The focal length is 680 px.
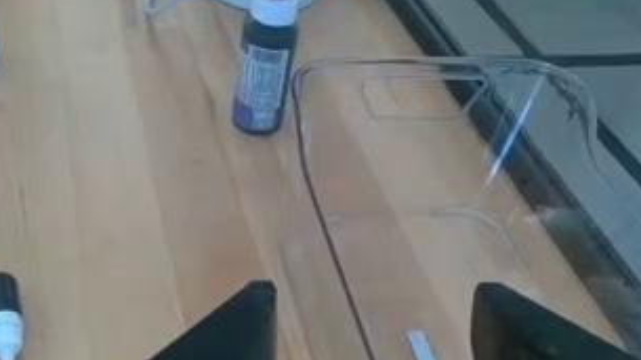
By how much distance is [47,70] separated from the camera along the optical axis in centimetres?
47.2

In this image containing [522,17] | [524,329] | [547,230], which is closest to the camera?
[524,329]

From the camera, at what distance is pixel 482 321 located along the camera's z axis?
10.2 centimetres

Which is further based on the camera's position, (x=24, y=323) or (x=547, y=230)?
(x=547, y=230)

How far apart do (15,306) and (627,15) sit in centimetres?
303.5

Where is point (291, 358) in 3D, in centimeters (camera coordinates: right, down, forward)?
(-1.5, 9.0, 34.1)

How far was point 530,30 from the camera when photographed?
2.66 meters

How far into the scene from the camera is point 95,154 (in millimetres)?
420

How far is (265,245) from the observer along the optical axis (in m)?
0.39

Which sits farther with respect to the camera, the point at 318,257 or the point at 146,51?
the point at 146,51

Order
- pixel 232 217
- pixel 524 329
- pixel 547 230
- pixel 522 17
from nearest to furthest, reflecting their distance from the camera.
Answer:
pixel 524 329 < pixel 232 217 < pixel 547 230 < pixel 522 17

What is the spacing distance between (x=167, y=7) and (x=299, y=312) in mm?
299

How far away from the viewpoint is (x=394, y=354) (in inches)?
13.98

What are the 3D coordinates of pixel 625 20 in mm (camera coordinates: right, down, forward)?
(1243, -648, 2864)

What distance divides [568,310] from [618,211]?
88 millimetres

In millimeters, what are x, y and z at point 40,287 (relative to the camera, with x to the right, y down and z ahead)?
(-142, 55, 343)

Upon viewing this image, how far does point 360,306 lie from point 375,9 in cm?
33.3

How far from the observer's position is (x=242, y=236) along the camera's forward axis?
15.57 inches

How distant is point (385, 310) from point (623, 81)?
2.40 meters

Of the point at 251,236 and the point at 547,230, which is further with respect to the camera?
the point at 547,230

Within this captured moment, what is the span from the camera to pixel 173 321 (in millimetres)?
344

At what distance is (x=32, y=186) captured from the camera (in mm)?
391

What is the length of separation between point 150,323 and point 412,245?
16.4 cm
